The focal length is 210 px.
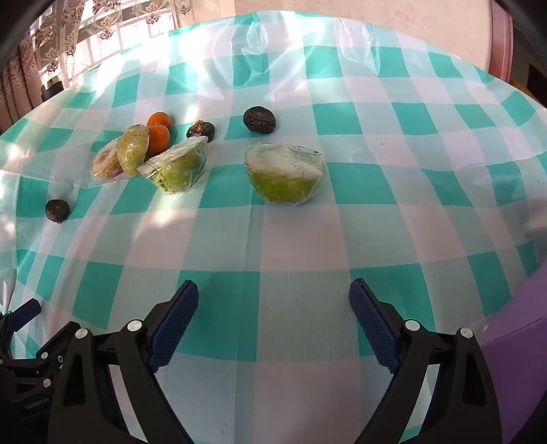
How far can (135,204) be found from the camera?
0.589 ft

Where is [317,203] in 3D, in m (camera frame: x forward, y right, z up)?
(0.162, 0.033, 0.018)

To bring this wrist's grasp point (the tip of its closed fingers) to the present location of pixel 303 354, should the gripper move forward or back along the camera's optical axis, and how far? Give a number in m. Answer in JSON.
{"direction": "back", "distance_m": 0.031}

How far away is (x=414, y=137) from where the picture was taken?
0.20 metres

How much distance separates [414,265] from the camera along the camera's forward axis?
0.12 metres

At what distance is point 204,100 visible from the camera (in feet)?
0.87

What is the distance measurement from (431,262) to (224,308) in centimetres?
14.7

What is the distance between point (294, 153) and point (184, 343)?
0.484 feet

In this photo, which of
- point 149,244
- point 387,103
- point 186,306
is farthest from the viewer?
point 387,103

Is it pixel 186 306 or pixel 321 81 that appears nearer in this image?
pixel 186 306

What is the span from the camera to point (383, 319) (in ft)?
0.24

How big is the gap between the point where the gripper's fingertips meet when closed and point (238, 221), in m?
0.06

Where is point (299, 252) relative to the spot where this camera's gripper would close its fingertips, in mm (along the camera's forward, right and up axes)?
(7, 15, 20)

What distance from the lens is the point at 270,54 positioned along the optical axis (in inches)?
9.11

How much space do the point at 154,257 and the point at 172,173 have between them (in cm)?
6.7

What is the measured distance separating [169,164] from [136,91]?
0.823ft

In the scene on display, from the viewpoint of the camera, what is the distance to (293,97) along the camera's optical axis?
0.25 meters

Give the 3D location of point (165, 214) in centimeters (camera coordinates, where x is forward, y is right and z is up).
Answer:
(16.7, -9.6, 1.1)

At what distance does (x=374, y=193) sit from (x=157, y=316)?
17.8cm

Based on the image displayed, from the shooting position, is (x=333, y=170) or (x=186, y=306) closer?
(x=186, y=306)

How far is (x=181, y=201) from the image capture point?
17.5 cm

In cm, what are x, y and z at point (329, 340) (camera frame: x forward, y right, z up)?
(10.1, 3.0, -6.3)

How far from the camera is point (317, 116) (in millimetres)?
236

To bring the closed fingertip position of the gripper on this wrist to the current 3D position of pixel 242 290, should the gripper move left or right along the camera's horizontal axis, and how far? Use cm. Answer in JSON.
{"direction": "left", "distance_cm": 2.1}

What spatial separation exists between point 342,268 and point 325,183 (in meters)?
0.08

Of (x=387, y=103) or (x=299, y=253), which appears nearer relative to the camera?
(x=299, y=253)

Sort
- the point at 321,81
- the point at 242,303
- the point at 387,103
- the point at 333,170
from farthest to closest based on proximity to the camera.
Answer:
1. the point at 321,81
2. the point at 387,103
3. the point at 333,170
4. the point at 242,303
